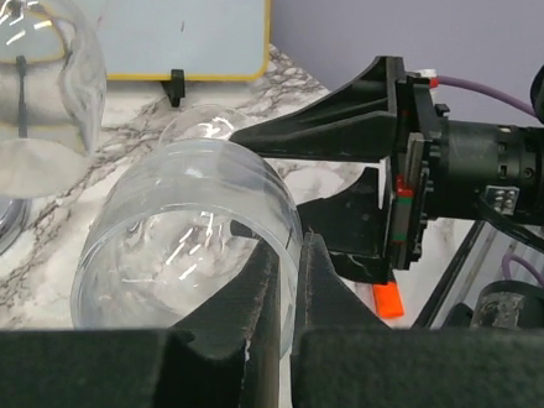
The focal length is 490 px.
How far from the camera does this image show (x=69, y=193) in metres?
0.444

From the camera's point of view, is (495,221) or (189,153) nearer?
(189,153)

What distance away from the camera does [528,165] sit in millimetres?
242

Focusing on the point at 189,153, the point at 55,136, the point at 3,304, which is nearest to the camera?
the point at 189,153

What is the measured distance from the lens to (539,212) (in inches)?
9.79

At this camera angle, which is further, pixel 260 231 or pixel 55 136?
pixel 55 136

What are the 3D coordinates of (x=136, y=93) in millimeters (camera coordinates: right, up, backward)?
(-148, 122, -542)

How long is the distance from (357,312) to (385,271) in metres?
0.181

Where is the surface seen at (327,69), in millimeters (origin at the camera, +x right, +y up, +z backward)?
(81, 196, -695)

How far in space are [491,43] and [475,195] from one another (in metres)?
0.374

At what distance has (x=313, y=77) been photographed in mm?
668

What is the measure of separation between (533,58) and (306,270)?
1.744ft

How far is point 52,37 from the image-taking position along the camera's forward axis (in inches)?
8.31

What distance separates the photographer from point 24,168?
0.240m

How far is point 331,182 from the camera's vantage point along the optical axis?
21.99 inches

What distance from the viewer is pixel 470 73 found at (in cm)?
57.3

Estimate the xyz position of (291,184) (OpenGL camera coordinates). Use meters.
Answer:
(0.022, 0.021, -0.535)

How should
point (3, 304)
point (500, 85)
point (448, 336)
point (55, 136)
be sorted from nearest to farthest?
point (448, 336)
point (55, 136)
point (3, 304)
point (500, 85)

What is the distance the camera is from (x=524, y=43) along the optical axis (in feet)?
1.697

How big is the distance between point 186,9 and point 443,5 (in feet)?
0.978

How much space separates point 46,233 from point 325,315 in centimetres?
38.4

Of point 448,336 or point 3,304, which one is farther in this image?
point 3,304

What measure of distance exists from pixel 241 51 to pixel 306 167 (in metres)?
0.154
